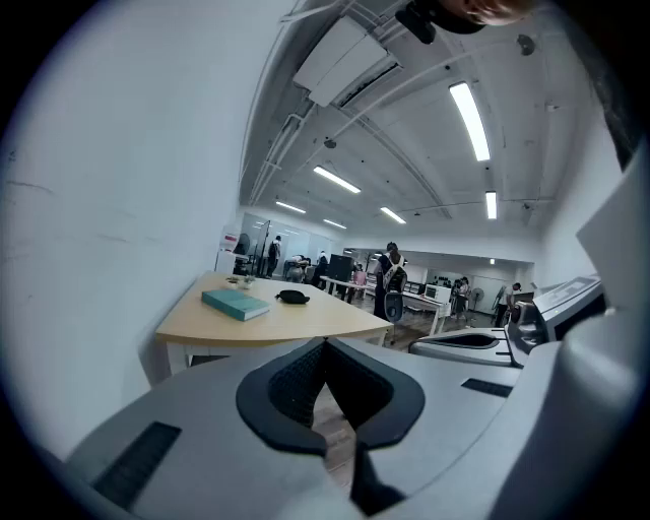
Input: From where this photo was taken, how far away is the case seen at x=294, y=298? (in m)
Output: I'd say 0.83 m.
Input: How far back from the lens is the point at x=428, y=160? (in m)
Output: It's roughly 2.53 m from the lens.
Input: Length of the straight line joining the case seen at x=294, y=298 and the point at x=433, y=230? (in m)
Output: That's roughly 5.85 m.
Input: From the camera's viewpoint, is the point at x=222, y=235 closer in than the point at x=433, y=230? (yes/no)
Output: yes
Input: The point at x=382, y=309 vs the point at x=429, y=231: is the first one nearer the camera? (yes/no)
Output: yes
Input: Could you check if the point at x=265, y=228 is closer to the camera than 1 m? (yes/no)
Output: no
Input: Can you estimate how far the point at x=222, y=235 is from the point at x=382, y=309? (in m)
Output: 2.84 m
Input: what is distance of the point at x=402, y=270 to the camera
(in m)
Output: The camera is 2.13 m from the point at x=402, y=270.
